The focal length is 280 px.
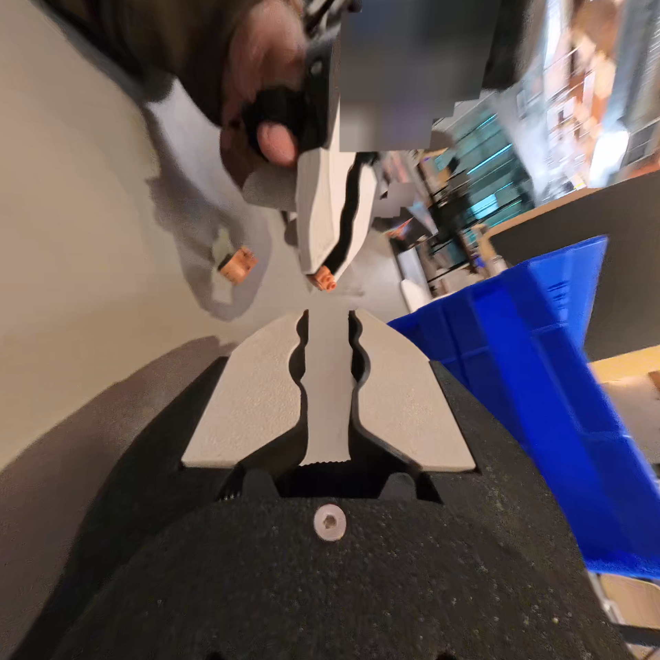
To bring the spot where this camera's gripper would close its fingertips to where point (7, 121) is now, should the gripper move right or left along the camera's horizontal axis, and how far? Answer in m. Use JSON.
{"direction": "left", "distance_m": 0.158}

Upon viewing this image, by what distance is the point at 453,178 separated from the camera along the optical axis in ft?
13.201

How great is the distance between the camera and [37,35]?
0.539ft

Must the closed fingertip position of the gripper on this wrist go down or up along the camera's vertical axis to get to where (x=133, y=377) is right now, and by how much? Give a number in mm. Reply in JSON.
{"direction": "down", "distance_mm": 32}

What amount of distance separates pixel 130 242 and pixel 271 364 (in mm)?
134

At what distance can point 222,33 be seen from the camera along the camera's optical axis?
6.54 inches

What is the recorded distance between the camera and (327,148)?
127 mm

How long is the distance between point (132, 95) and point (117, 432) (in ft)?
0.778

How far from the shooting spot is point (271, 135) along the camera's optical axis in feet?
0.432

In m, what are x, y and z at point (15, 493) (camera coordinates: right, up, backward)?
(-0.109, -0.057, -0.096)

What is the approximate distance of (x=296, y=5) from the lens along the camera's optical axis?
174mm

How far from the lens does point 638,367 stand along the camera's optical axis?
0.451m

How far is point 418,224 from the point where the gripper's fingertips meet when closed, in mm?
521

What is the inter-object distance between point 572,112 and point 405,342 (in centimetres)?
729.6

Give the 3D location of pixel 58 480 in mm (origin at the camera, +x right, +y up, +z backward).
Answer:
(-103, -57, -105)

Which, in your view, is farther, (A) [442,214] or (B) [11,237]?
(A) [442,214]

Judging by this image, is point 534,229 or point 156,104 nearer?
point 156,104

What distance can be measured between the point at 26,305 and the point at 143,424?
0.070 meters

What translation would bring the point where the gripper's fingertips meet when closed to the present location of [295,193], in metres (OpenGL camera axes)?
(-0.017, 0.061, 0.003)

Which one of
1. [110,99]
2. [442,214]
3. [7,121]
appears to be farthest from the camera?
[442,214]

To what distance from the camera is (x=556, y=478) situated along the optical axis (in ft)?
0.583

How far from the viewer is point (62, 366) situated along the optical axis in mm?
118

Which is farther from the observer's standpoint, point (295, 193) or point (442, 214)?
point (442, 214)

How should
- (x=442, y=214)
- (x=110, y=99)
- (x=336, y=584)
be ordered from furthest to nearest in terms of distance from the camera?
1. (x=442, y=214)
2. (x=110, y=99)
3. (x=336, y=584)

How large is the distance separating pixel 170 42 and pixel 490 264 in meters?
0.566

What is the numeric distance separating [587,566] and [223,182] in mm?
367

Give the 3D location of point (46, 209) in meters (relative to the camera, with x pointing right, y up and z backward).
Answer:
(-0.138, 0.059, -0.135)
